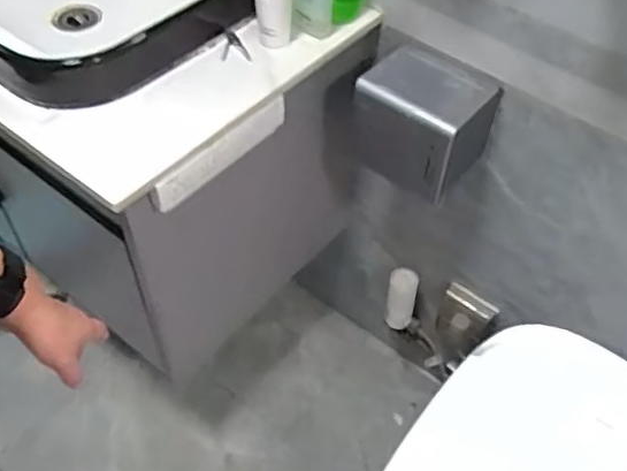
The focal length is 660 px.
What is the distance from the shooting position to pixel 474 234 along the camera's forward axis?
43.17 inches

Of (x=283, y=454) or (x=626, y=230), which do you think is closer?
(x=626, y=230)

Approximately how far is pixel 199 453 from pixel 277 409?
185 millimetres

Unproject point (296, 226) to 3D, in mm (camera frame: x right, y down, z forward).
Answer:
(-27, -15, 1073)

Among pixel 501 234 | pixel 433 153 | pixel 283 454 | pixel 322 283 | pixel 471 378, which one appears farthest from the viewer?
pixel 322 283

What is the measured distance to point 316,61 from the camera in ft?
2.732

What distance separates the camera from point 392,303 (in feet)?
4.164

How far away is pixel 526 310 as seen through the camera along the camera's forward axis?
43.67 inches

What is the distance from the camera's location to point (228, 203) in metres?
0.966

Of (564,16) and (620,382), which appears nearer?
(564,16)

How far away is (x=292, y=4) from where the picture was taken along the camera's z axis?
2.823 ft

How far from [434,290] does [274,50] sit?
569 mm

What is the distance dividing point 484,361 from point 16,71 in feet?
2.376

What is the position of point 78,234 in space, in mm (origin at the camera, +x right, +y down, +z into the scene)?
(-356, -2, 1018)

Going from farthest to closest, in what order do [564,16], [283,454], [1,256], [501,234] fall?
[283,454]
[501,234]
[564,16]
[1,256]

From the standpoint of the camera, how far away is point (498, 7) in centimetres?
80.2

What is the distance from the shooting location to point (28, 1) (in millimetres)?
1102

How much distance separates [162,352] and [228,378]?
474 millimetres

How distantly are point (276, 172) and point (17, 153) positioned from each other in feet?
1.158

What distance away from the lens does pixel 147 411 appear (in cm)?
135.9

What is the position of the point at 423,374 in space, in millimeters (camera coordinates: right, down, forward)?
(244, 307, 1457)

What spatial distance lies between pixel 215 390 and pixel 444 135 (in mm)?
849

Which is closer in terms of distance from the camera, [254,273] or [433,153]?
[433,153]
